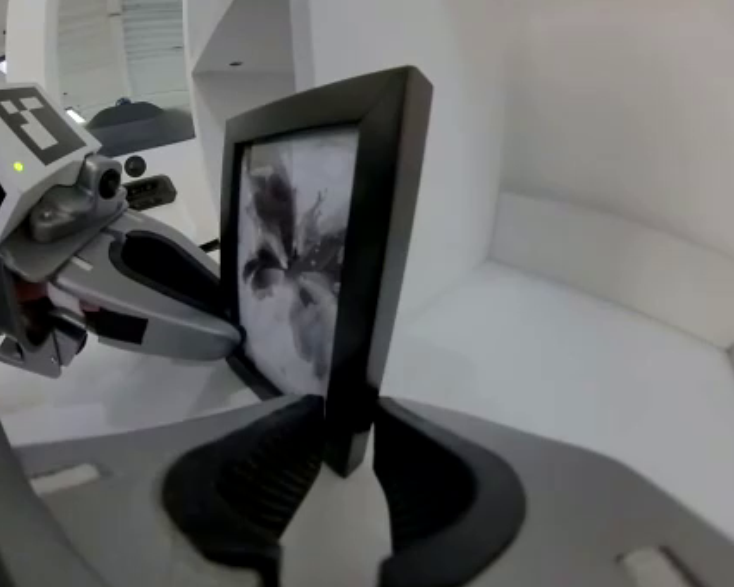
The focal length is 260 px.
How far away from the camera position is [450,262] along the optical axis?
228 millimetres

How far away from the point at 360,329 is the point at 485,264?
0.784 ft

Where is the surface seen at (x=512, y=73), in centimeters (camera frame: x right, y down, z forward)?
(15.7, -22.5, 19.8)

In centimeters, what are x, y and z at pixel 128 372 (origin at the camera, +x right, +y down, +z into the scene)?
(-18.4, 6.7, 15.4)

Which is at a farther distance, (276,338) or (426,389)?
(426,389)

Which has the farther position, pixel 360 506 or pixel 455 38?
pixel 455 38

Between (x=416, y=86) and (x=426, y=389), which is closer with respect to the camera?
(x=416, y=86)

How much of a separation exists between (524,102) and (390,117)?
25.7 centimetres

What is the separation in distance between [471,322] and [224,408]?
18.9 cm

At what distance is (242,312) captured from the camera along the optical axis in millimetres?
141

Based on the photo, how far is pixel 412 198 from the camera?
0.287 feet

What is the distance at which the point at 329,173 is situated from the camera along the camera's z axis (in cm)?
9.4

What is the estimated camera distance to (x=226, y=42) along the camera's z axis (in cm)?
15.8

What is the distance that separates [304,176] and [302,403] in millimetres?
95

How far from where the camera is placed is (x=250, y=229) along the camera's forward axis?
0.125 meters

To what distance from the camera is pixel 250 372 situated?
14.5cm

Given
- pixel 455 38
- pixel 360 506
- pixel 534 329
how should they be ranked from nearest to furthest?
1. pixel 360 506
2. pixel 455 38
3. pixel 534 329

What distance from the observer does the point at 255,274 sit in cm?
13.1

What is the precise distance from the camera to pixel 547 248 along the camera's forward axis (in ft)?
0.811

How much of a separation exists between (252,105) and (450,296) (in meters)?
0.347

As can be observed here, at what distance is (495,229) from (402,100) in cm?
25.1

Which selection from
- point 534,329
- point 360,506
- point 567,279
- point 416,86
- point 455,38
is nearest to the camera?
point 416,86

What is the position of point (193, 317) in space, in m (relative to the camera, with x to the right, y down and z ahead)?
(-0.089, 0.014, 0.118)
